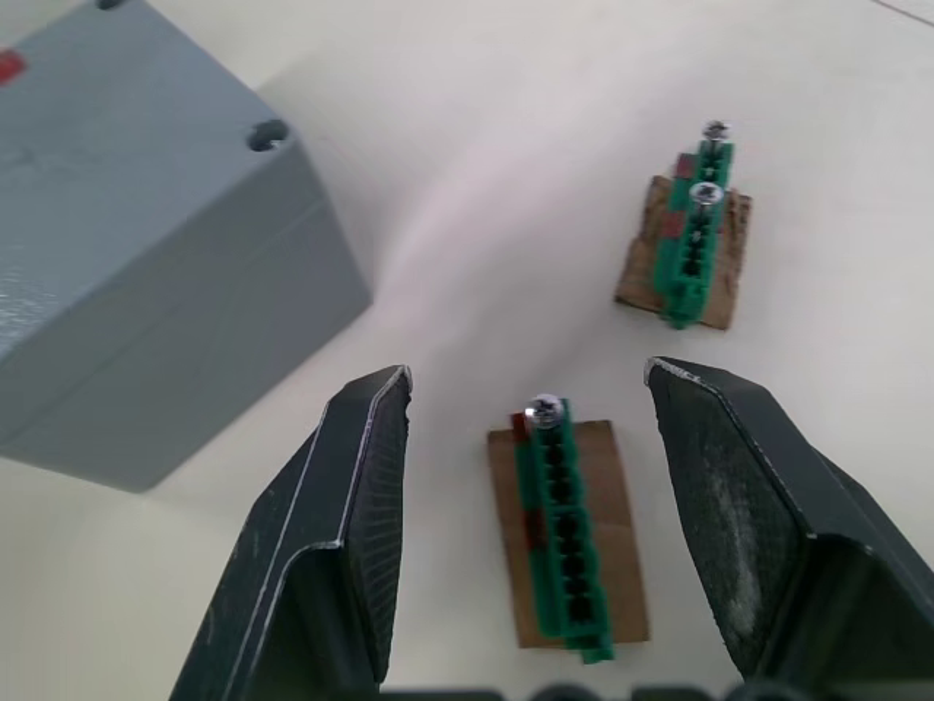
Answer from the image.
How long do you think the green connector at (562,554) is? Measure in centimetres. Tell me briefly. About 4.0 cm.
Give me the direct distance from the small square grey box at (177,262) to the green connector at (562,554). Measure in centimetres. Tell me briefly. 8.4 cm
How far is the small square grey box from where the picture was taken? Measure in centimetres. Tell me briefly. Its depth is about 9.4 cm.
